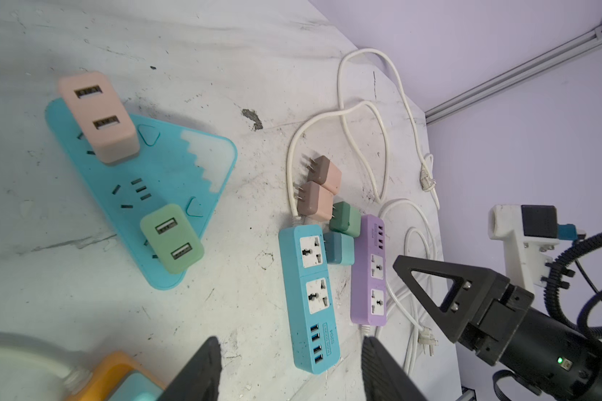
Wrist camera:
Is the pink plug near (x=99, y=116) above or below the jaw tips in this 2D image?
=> In the 2D image, the pink plug near (x=99, y=116) is above the jaw tips.
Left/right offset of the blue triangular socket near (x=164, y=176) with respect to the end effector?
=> Looks like 105 millimetres to the left.
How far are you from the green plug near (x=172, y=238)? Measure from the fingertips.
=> 107 millimetres in a straight line.
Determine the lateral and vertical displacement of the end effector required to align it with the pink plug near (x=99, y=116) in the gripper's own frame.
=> Correction is 114 millimetres to the left and 71 millimetres up.
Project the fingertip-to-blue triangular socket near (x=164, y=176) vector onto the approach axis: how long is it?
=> Estimated 131 millimetres.
